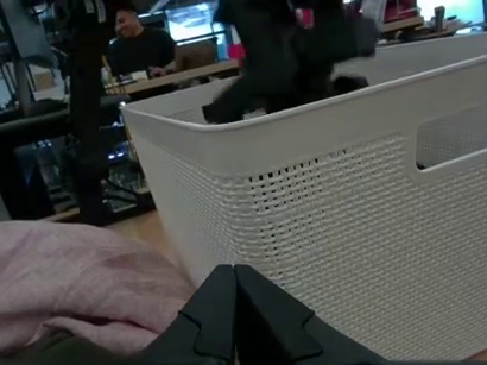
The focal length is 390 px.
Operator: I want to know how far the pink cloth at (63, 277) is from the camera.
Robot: approximately 342 mm
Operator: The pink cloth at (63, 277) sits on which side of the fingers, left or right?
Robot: left
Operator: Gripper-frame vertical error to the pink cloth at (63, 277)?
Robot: down: 116 mm
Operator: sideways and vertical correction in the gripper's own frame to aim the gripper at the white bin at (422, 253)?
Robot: right: 120 mm, then down: 43 mm
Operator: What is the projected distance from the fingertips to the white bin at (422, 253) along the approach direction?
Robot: approximately 104 mm
